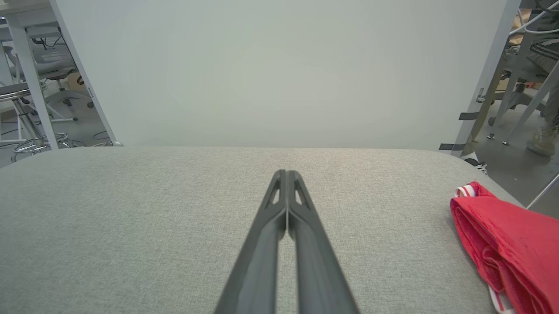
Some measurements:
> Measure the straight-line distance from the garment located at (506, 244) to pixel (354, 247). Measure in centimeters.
Around 14.5 cm.
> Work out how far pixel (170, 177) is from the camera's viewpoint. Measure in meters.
Around 0.377 m.
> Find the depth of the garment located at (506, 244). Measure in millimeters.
Around 199 mm.
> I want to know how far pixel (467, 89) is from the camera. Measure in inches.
Around 20.7 in.
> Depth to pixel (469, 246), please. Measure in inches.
Around 9.1 in.
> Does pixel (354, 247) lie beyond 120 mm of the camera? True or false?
True.
